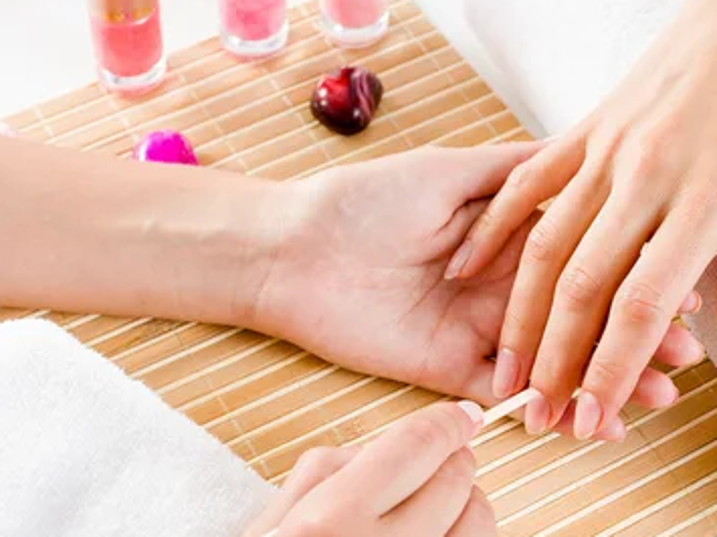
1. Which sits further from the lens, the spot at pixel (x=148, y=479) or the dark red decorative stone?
The dark red decorative stone is the farther one.
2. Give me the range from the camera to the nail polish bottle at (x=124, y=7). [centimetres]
It's roughly 81.5cm from the lens.
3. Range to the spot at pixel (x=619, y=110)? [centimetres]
Estimated at 74.5cm.
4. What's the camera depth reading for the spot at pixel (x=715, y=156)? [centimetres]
Approximately 72.0cm.
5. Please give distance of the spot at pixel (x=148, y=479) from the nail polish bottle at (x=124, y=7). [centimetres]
Somewhere around 22.0cm.
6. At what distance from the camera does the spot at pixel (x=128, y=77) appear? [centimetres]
It's 83.9cm away.
